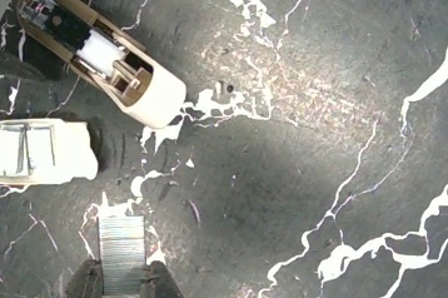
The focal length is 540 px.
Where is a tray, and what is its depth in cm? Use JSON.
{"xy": [16, 150], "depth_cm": 26.7}
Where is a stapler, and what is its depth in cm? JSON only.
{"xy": [100, 53], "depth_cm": 24.5}
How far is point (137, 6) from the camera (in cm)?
25.9
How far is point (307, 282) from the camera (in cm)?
26.6
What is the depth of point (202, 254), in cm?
27.3
